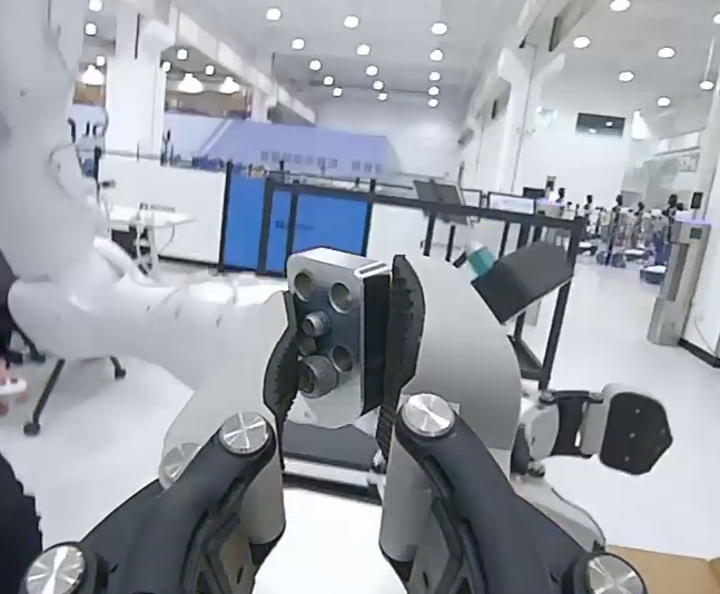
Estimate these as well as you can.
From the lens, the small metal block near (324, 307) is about 0.12 m away.
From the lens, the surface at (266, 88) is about 5.82 m away.
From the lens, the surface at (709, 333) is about 3.84 m away.
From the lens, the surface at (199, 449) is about 0.09 m away.
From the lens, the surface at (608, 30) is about 5.47 m away.
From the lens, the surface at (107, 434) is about 2.03 m away.
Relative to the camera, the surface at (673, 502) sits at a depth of 2.10 m.
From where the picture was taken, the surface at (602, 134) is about 5.52 m away.
